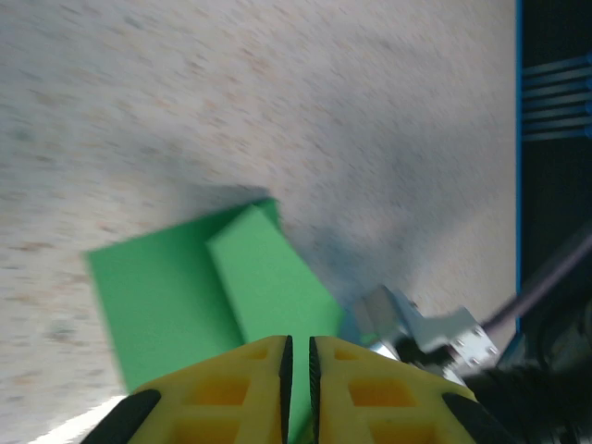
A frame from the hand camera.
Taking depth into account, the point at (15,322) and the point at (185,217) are 7.3 centimeters apart.
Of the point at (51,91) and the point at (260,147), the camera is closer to the point at (51,91).
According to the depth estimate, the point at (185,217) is 16.7 centimeters from the camera.
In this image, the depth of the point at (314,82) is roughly 22.6 centimeters.
